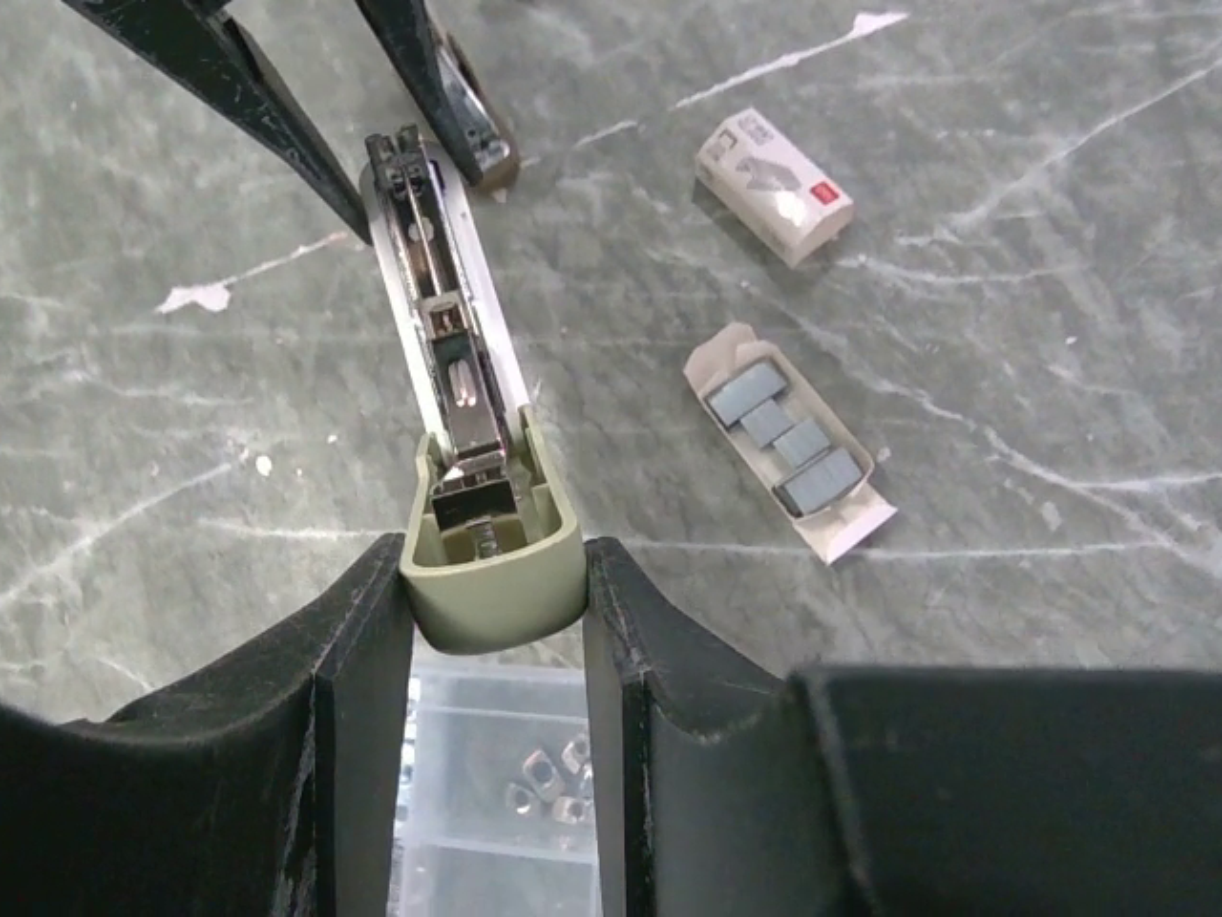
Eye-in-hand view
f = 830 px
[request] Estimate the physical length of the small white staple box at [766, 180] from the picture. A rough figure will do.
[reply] It comes to about 0.06 m.
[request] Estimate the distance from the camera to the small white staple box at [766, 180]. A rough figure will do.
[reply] Estimated at 0.29 m.
